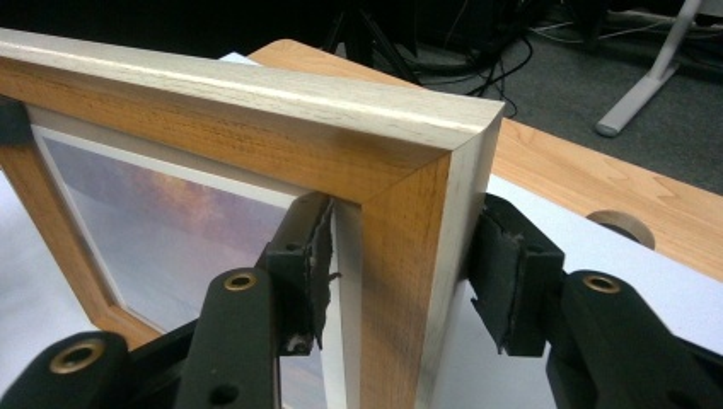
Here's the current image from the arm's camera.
How far from the surface at x=28, y=261 is the surface at x=358, y=218?

~38.8 centimetres

From where this photo was taken, how far away is the surface at x=423, y=241?

About 8.1 centimetres from the camera.

Estimate the camera's range to the surface at x=393, y=353.

The depth is 9.9 centimetres.

Which object lies further away from the lens, the surface at x=358, y=218 or the surface at x=587, y=161?

The surface at x=587, y=161 is deeper.

Is distance camera to the surface at x=176, y=287 smaller than 10 centimetres?

no

From the camera, how far is the surface at x=423, y=264?

Somewhere near 8.3 centimetres.

What's the z-distance of the surface at x=28, y=261 from the camera?

Estimated at 33.1 centimetres.

